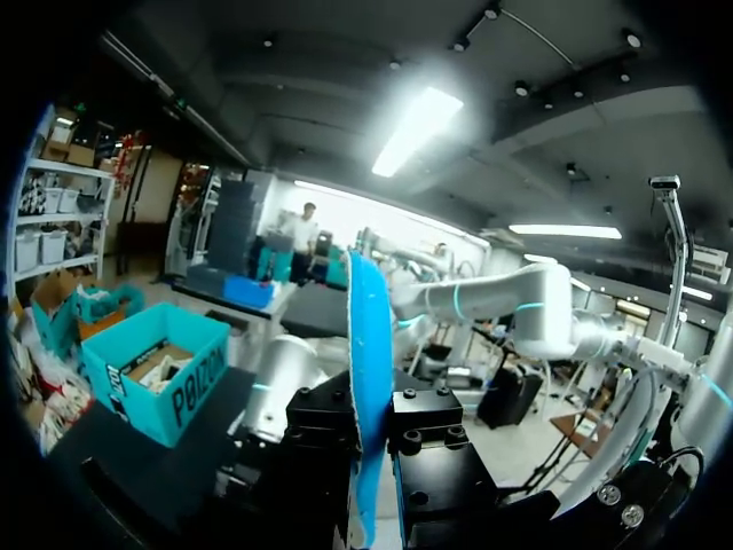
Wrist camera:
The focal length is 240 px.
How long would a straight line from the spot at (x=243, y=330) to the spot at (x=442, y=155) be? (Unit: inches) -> About 126.3 in.
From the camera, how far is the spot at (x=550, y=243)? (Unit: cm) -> About 448.7 cm.
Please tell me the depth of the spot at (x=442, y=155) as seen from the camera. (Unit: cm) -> About 299.1 cm.
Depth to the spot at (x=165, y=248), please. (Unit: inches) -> About 116.9 in.
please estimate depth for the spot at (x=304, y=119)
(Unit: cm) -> About 306.0 cm.
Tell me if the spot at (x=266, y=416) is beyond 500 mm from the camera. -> No.
